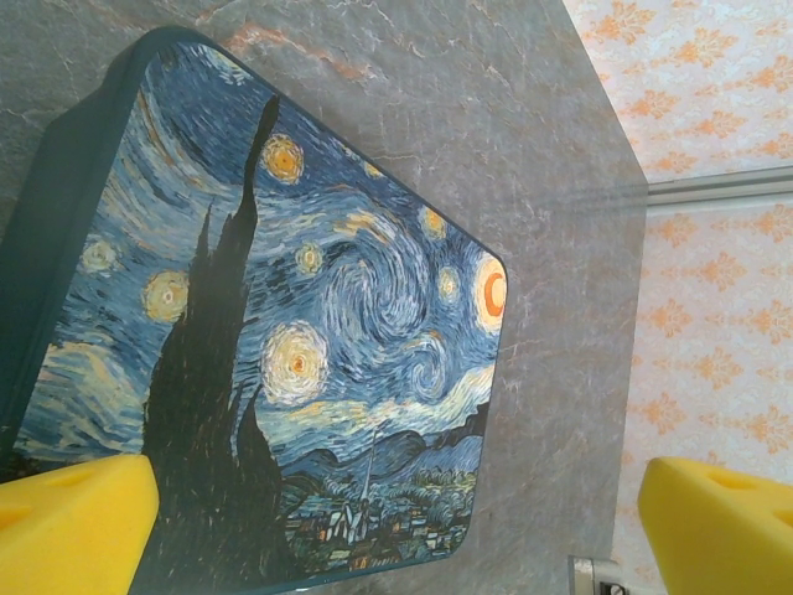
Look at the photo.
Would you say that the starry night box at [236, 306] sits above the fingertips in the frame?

yes

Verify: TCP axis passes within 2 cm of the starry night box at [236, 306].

no

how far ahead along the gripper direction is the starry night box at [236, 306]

about 1.4 in

